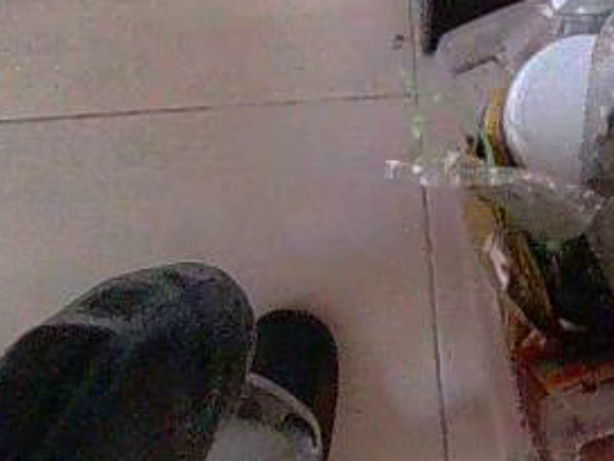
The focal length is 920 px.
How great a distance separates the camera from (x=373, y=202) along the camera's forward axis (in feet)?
2.033

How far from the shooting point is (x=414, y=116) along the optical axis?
612mm

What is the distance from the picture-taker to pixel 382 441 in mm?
632

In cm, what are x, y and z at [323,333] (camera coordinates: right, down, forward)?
(1.4, 6.9, 62.2)

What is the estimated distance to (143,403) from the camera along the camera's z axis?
8.1 cm

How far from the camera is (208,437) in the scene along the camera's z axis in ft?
0.344

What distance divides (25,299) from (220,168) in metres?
0.155

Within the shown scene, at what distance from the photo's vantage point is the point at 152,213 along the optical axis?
62.9 cm

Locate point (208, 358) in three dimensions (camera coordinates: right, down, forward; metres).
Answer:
(-0.010, 0.014, 0.100)

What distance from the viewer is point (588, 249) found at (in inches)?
14.85

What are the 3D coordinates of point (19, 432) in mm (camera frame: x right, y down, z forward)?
(-20, 15, 69)

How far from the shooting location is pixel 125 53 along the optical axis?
61.9 cm

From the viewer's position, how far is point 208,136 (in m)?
0.622
